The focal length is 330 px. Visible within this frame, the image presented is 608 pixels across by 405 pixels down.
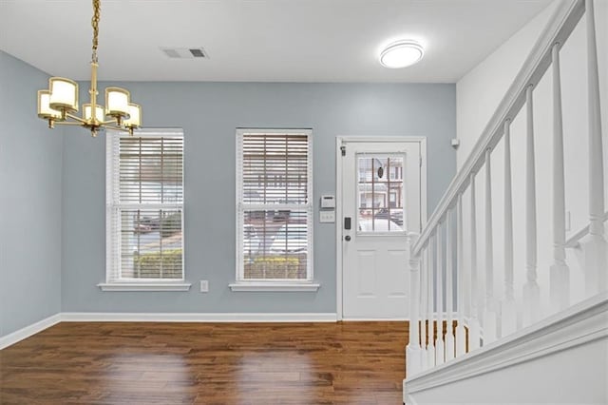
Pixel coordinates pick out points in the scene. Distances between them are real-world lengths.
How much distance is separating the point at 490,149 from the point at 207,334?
3.04m

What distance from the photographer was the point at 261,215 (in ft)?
12.5

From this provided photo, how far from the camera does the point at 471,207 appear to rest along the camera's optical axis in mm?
1355

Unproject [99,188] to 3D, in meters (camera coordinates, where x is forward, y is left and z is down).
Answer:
(3.72, 2.27, -0.15)

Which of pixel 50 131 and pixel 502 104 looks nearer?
pixel 502 104

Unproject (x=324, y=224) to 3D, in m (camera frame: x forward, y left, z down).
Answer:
(3.74, -0.23, 0.25)

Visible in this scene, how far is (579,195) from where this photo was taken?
2043 millimetres

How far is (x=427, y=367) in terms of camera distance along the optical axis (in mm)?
1882

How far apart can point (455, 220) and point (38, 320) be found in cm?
449

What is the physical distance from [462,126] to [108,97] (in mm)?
3331

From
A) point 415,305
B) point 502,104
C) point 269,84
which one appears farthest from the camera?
point 269,84

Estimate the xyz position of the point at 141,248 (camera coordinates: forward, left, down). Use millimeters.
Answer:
(3797, 1849, 523)

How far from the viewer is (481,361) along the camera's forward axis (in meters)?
1.18

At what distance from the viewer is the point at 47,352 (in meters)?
2.91

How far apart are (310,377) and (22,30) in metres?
3.53

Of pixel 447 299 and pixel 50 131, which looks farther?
pixel 50 131

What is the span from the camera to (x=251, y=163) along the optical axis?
12.5ft

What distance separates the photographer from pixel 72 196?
371 cm

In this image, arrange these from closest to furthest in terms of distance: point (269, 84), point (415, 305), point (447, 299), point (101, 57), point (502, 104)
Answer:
point (502, 104) < point (447, 299) < point (415, 305) < point (101, 57) < point (269, 84)

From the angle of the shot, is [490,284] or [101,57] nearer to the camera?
[490,284]

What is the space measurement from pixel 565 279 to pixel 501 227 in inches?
87.8

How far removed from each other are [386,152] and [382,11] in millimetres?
1595

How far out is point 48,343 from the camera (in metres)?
3.09
